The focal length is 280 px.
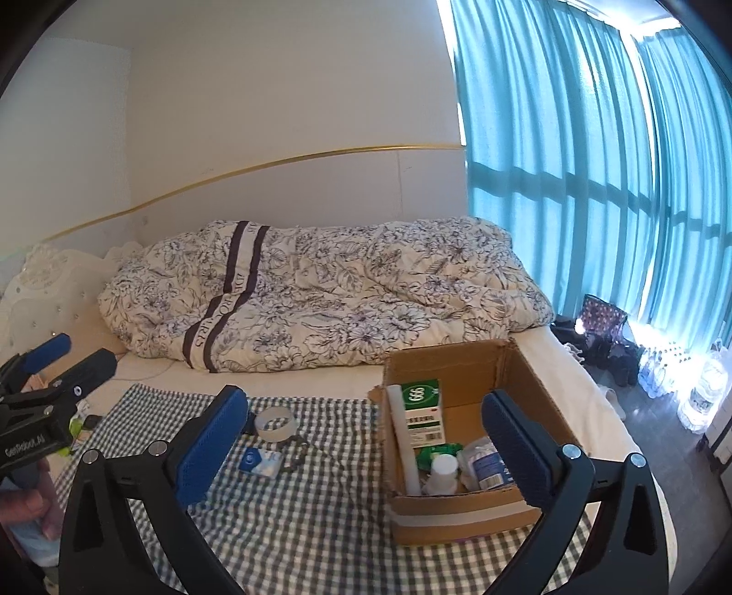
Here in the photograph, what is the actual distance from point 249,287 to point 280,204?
56.5cm

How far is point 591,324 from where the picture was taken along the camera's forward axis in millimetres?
1456

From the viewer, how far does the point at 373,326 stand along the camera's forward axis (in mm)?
704

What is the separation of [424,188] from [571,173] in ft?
3.078

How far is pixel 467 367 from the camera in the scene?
465 mm

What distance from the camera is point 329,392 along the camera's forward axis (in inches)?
24.15

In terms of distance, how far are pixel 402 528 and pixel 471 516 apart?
0.269 ft

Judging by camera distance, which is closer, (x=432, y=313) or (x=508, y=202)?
(x=432, y=313)

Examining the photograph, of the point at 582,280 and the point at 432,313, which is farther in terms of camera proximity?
the point at 582,280

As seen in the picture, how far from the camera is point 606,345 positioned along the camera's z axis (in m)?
1.223

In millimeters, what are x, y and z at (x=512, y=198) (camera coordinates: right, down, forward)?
(787, -586, 1292)

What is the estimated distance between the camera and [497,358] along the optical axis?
17.93 inches

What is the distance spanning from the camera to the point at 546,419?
30.6 cm

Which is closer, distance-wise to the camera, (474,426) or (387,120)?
(474,426)

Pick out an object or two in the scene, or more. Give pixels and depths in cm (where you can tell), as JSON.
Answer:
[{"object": "white wall", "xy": [275, 92], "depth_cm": 107.7}, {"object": "floor", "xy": [664, 435]}, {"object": "bed", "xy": [563, 362], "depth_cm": 55.1}, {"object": "checked cloth", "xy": [293, 513], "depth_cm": 34.2}, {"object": "cardboard box", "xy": [462, 508], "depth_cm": 22.0}, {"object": "flowery blanket", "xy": [343, 298], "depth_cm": 87.7}]

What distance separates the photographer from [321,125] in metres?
1.151

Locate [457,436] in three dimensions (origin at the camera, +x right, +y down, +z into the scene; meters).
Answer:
(0.161, 0.227, 0.441)

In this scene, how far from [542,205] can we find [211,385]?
67.02 inches
